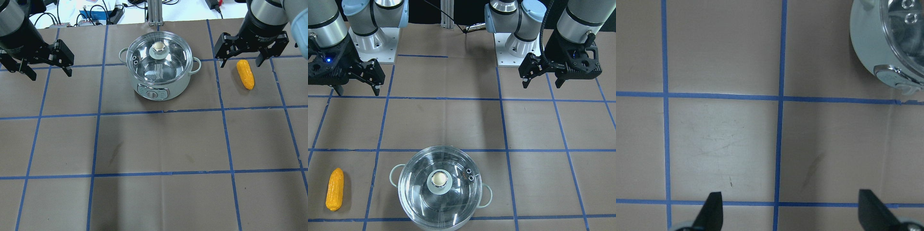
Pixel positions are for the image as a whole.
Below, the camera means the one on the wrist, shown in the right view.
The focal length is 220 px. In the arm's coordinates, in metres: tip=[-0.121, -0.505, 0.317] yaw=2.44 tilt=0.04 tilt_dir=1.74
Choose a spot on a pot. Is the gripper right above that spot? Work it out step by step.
Pot: at (866, 53)
Spot straight below the gripper: (773, 123)
Gap right in the image ≈ 0.167 m
Gap up in the image ≈ 0.137 m
Image right, in the arm's axes = (cos(yaw), sin(yaw)) = (cos(2.44), sin(2.44)) = (-0.764, 0.645)
Image up, in the arm's axes = (-sin(yaw), cos(yaw)) = (-0.645, -0.764)
Move = gap right · image right + gap up · image up = 0.167 · (-0.764, 0.645) + 0.137 · (-0.645, -0.764) = (-0.216, 0.003) m
Goal = tip + move = (-0.121, -0.505) + (-0.216, 0.003) = (-0.337, -0.502) m
Distance to move = √((-0.216)² + 0.003²) = 0.216 m
Lined up (within 0.02 m)? 0.216 ≥ 0.02, so no
